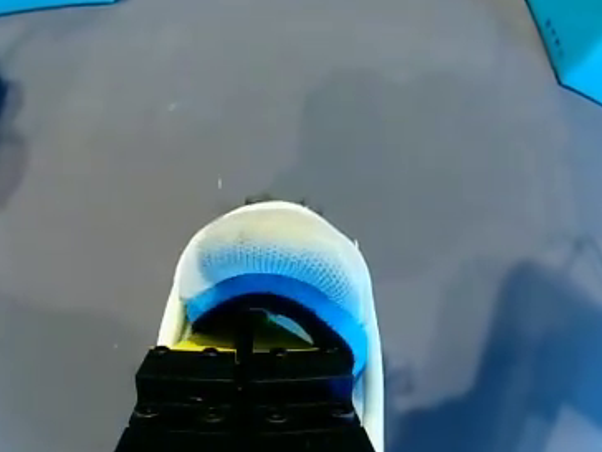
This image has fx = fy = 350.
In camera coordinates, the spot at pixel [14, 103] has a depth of 19 centimeters.
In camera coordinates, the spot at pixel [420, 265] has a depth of 19 centimeters.
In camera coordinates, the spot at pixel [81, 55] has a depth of 20 centimeters.
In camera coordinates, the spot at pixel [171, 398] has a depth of 7 centimeters.
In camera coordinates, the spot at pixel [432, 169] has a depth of 21 centimeters.
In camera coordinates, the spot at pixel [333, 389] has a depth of 7 centimeters.
